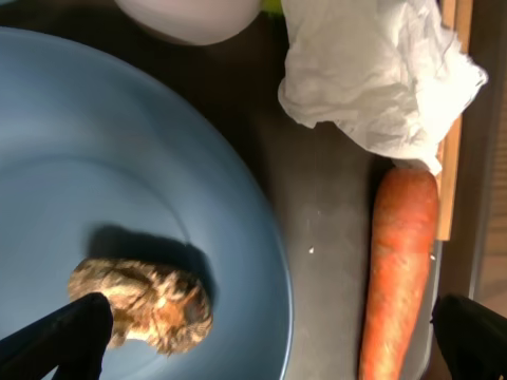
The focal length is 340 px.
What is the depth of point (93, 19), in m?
0.153
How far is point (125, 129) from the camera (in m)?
0.150
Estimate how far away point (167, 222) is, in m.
0.165
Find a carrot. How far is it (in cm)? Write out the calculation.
Pixel: (407, 198)
Endpoints: (369, 272), (427, 278)
Size in pixels = sqrt((427 - 369)^2 + (278 - 272)^2) = 58 px
Actual size: about 2.6 cm
Depth = focal length * actual size / size in pixels = 340 * 2.6 / 58 = 15.2 cm
